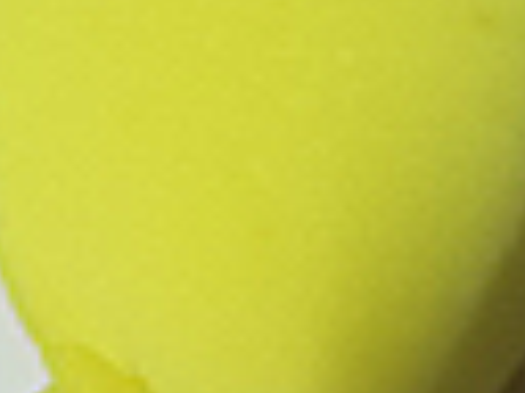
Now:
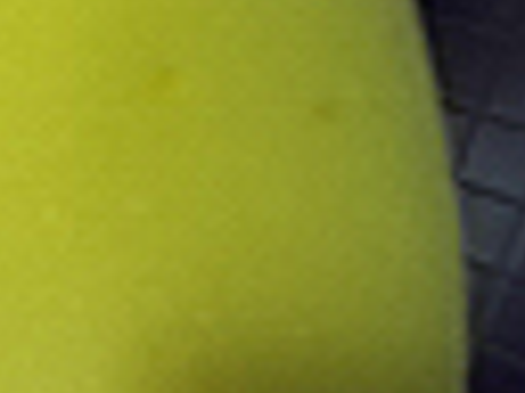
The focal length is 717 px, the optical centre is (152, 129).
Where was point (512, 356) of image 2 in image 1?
out of view
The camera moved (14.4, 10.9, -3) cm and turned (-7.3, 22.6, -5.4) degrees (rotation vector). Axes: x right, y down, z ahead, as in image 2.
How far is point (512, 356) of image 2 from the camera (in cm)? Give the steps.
Match in image 1: out of view, so can't triangulate
Estimated depth ≈ 47.5 cm
